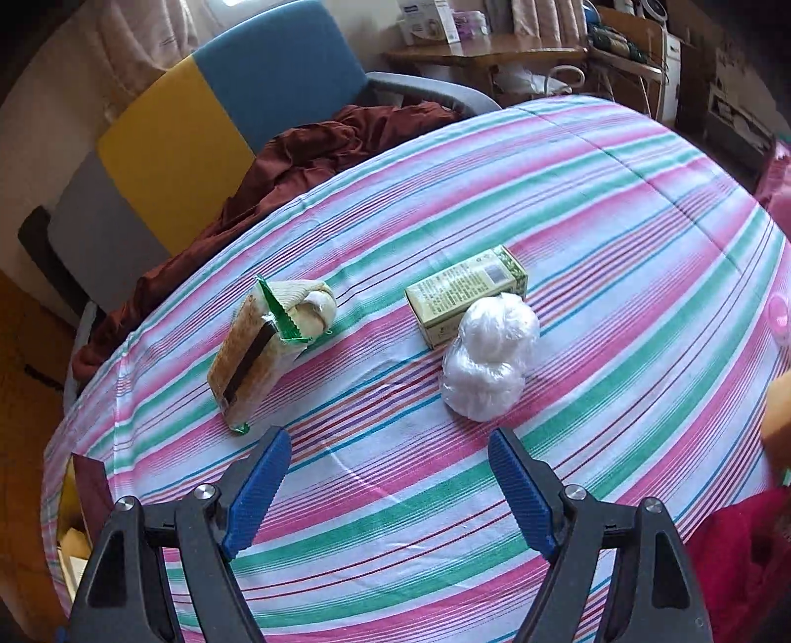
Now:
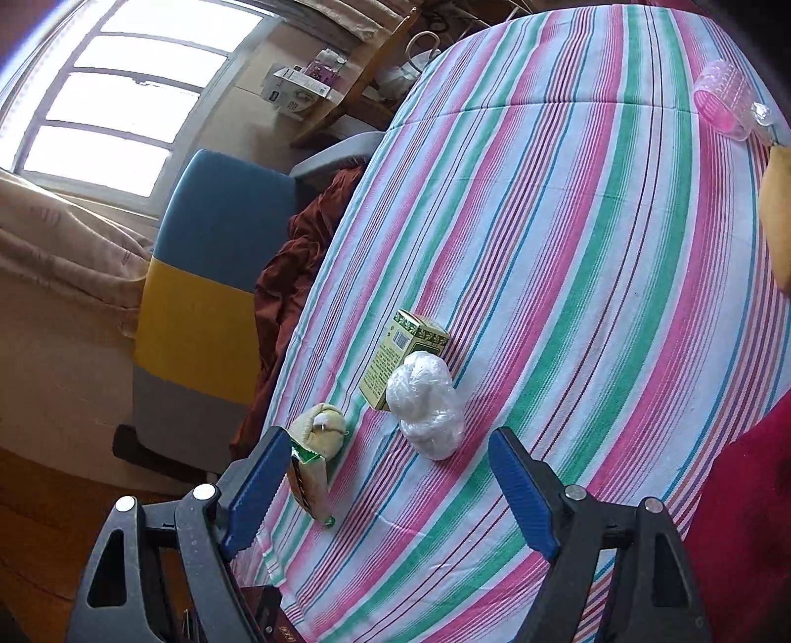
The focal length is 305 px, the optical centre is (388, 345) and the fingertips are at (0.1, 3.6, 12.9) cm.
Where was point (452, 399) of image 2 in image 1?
[526, 363]
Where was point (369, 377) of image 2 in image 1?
[429, 287]
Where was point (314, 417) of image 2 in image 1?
[310, 291]
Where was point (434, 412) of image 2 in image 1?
[505, 365]
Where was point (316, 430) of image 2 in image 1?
[303, 307]
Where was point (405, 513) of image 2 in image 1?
[377, 464]
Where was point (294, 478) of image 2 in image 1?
[241, 353]
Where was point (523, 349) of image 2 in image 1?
[596, 359]
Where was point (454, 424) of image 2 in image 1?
[515, 389]
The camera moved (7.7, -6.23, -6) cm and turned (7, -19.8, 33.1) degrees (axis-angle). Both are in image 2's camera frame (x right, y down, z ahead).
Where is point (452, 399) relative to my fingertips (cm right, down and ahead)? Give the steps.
Same point in image 1: (526, 363)
Lens distortion: small
With the camera's turn undone = (526, 363) rotated by (-7, 19.8, -33.1) degrees = (671, 274)
Shift in x = 671 - 452 = 219 px
Pixels from centre = 671 - 388 = 283 px
Depth = (focal length * move right - pixels from centre * move ahead) / shift = (305 * 7.7 - 283 * (-6)) / 219 = (2348.5 - (-1698)) / 219 = 4046.5 / 219 = 18.5 cm
Right of the camera = (x - centre x) * depth / focal length = (452 - 388) * 18.5 / 305 = 3.9 cm
Down from the camera = (y - centre y) * depth / focal length = (399 - 345) * 18.5 / 305 = 3.3 cm
Offset = (right, down, depth) - fingertips = (3.9, 3.3, 18.5) - (0.1, 3.6, 12.9) = (3.8, -0.3, 5.6) cm
Between the fingers? no
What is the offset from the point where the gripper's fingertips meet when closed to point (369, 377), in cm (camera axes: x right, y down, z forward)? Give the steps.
Same point in image 1: (429, 287)
Lens distortion: small
With the camera's turn undone = (429, 287) rotated by (-7, 19.8, -33.1) degrees = (505, 275)
Shift in x = 505 - 369 = 136 px
Pixels from centre = 505 - 388 = 117 px
Depth = (focal length * move right - pixels from centre * move ahead) / shift = (305 * 7.7 - 117 * (-6)) / 136 = (2348.5 - (-702)) / 136 = 3050.5 / 136 = 22.4 cm
Right of the camera = (x - centre x) * depth / focal length = (369 - 388) * 22.4 / 305 = -1.4 cm
Down from the camera = (y - centre y) * depth / focal length = (377 - 345) * 22.4 / 305 = 2.4 cm
Offset = (right, down, depth) - fingertips = (-1.4, 2.4, 22.4) - (0.1, 3.6, 12.9) = (-1.5, -1.2, 9.5) cm
Between the fingers? no
